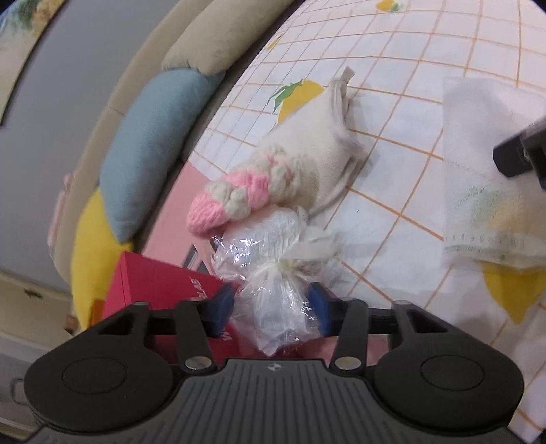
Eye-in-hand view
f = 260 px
Comparing how far the bed at x=410, y=171 and the folded cream cloth at x=317, y=143 are from the camera, the nearer is the bed.
Comparing how far the point at x=200, y=356 and the point at x=413, y=55 are from the camera, the nearer is the point at x=200, y=356.
Comparing how far the point at x=359, y=357 and the point at x=257, y=213 are from the camera, the nearer is the point at x=359, y=357.
Comparing how far the point at x=228, y=15 and the point at x=283, y=201 are from the camera, the nearer is the point at x=283, y=201.
Comparing how far the point at x=192, y=332 and the red box at x=154, y=287 are from the camera, the nearer is the point at x=192, y=332.
The bed at x=410, y=171 and the point at x=200, y=356 are 16.3 cm apart.
The 3D distance between the folded cream cloth at x=317, y=143 and the point at x=257, y=213 comes to 6.9 cm.
